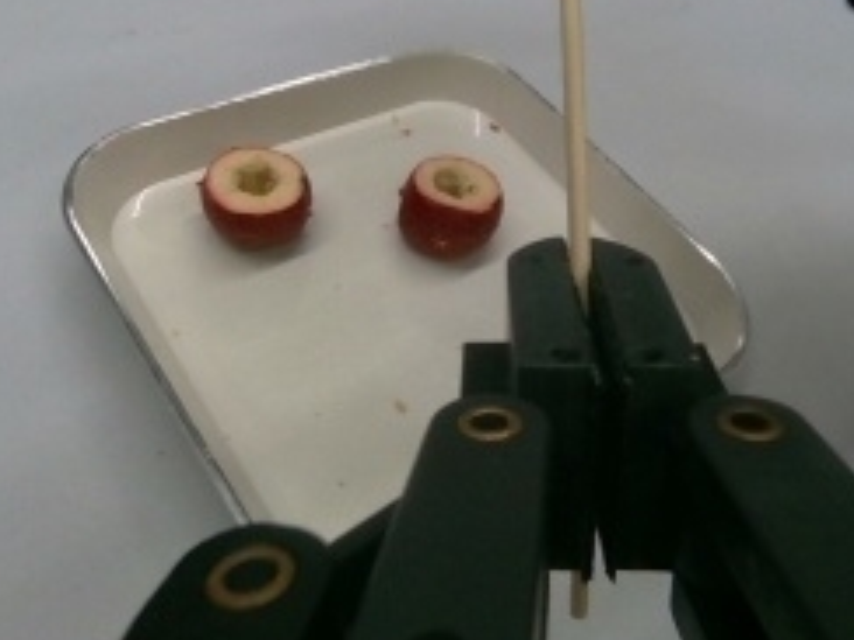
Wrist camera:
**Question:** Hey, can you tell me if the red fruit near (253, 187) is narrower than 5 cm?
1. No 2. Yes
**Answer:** 2

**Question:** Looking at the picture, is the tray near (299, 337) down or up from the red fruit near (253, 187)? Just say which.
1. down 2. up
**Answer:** 1

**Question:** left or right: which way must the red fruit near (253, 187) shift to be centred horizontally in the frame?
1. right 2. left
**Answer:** 1

